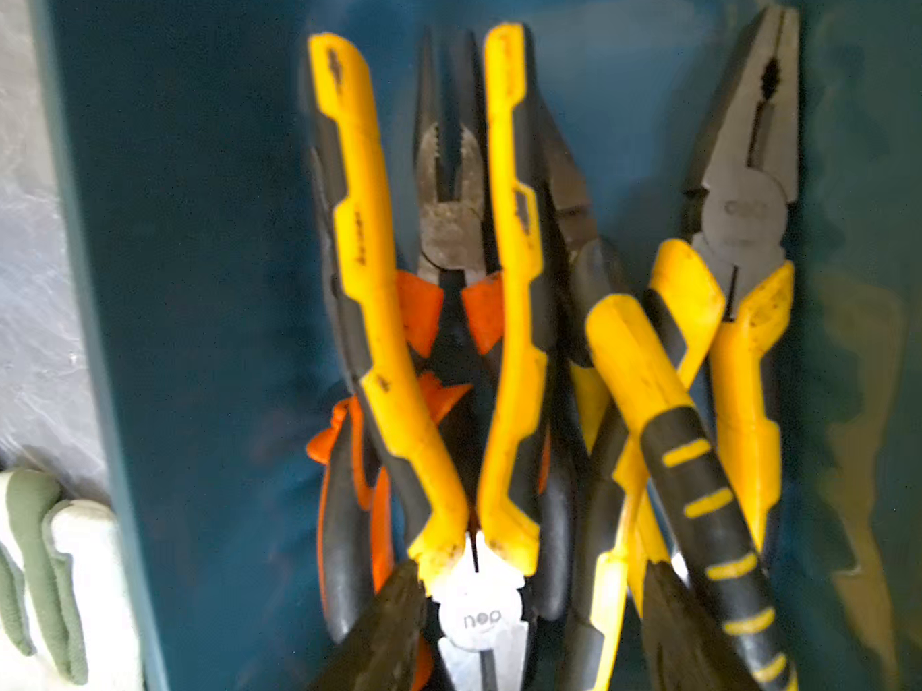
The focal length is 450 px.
- From the jaws, how far left or right is the pliers @ 717,302? No need to be exact.
- Around 45 mm to the right.
- Robot, how far forward along the gripper's axis is the pliers @ 717,302 from your fingertips? No need to be exact.
- 35 mm in the pointing direction.
